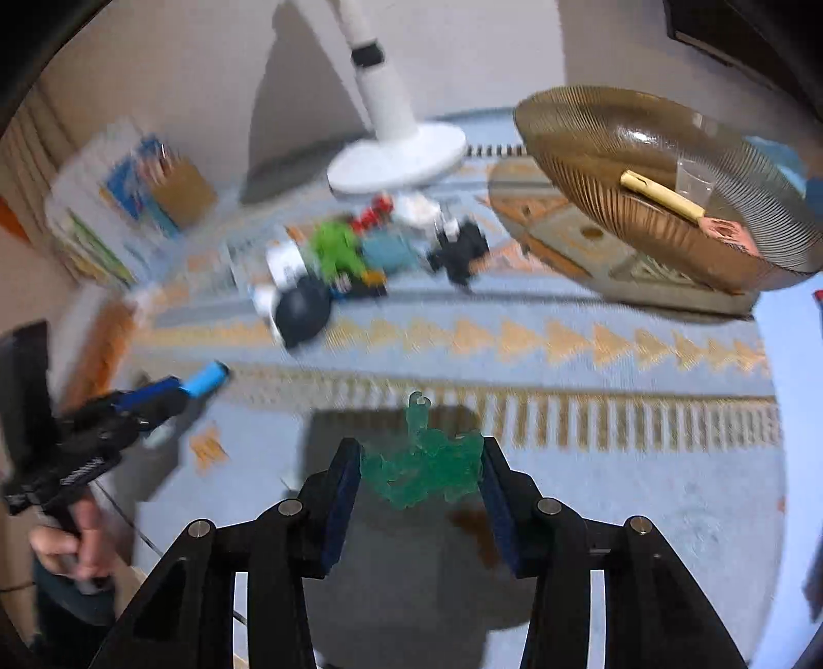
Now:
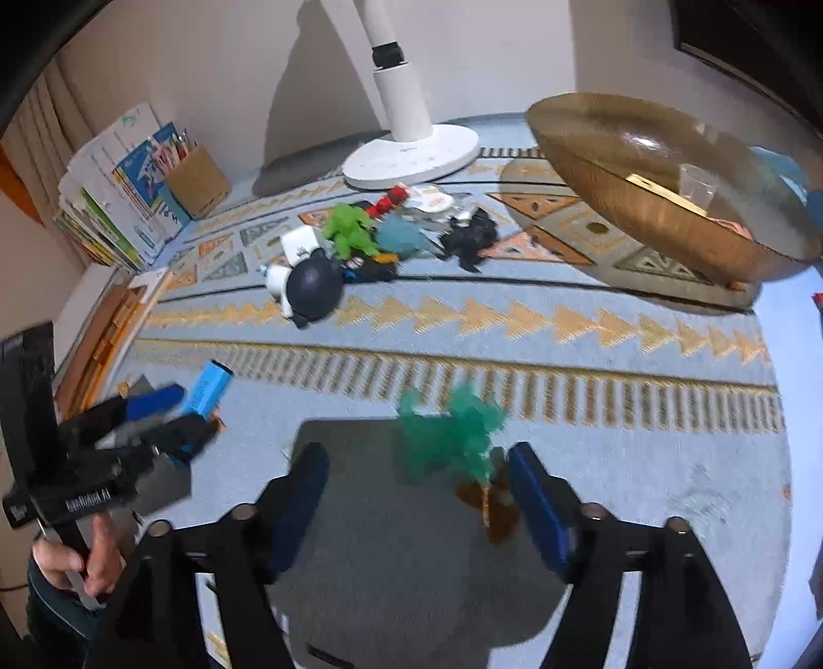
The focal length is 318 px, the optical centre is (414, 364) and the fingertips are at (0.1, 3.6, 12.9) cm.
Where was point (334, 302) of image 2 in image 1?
[323, 324]
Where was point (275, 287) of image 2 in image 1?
[263, 310]
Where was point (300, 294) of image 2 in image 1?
[288, 318]
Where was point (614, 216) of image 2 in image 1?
[607, 220]
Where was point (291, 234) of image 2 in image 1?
[277, 250]
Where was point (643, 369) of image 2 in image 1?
[638, 388]
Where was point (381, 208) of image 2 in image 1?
[366, 222]
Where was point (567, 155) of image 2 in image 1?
[557, 153]
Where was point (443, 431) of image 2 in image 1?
[436, 460]
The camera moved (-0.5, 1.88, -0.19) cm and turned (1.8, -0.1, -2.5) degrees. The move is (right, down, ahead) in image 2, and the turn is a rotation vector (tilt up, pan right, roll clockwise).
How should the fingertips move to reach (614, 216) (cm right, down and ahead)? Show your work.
Match in image 1: (607, 220)
Lens distortion: too large to triangulate
Depth by eye ≈ 14.3 cm
Right of the camera ≈ 11.6 cm
Down from the camera ≈ -8.6 cm
Offset = (right, down, depth) − fingertips = (11.6, -8.6, 14.3) − (0.1, 3.6, 12.9) = (11.5, -12.2, 1.4) cm
Is that point where the fingertips would close? no
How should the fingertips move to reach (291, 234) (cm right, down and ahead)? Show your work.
Match in image 1: (277, 250)
Lens distortion: too large to triangulate
Depth by eye ≈ 21.2 cm
Right of the camera ≈ -9.3 cm
Down from the camera ≈ -9.8 cm
Offset = (right, down, depth) − fingertips = (-9.3, -9.8, 21.2) − (0.1, 3.6, 12.9) = (-9.4, -13.4, 8.3) cm
Is that point where the fingertips would close? no
